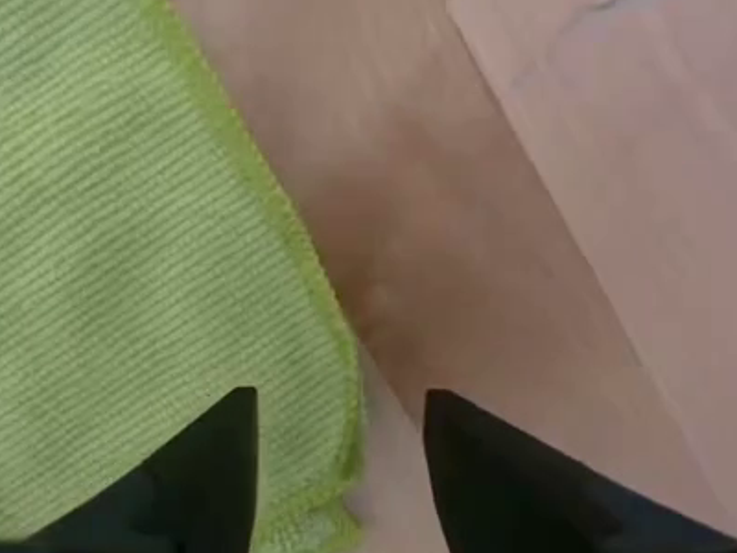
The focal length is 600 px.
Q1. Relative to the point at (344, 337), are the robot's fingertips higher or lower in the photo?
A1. Lower.

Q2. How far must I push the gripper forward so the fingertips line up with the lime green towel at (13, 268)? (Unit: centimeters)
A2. Approximately 1.1 cm.

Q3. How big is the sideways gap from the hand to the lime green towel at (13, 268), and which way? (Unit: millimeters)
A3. 63 mm left.

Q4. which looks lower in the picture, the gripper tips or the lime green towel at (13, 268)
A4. The gripper tips.

